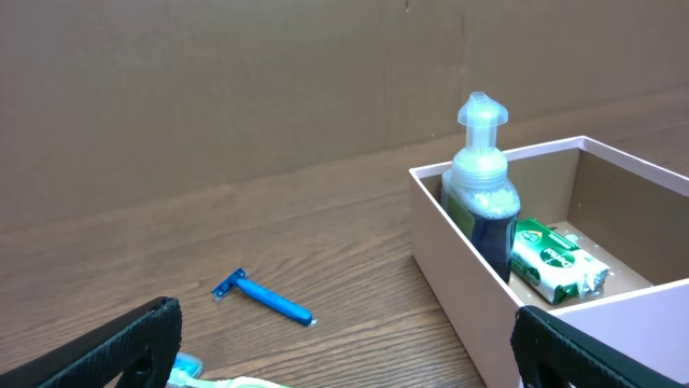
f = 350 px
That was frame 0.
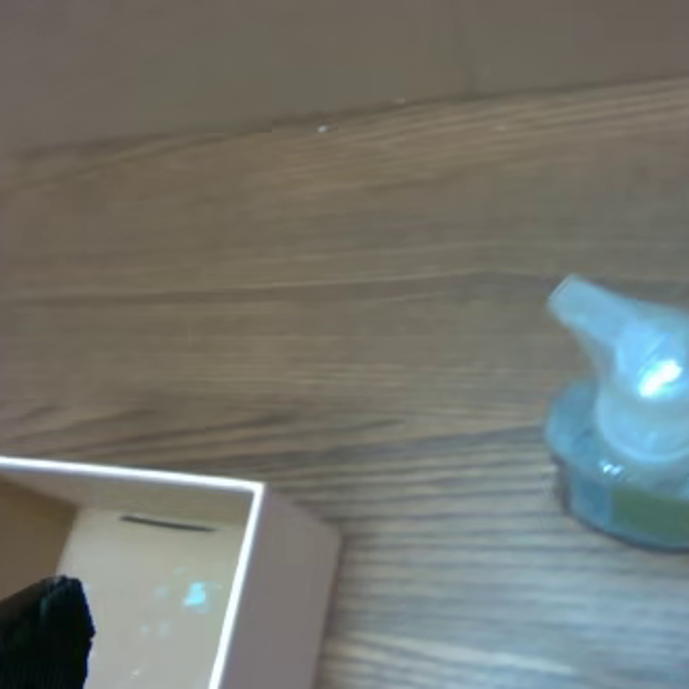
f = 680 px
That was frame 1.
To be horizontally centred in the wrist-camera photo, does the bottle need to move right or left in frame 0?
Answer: left
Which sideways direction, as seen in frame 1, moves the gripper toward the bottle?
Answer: right
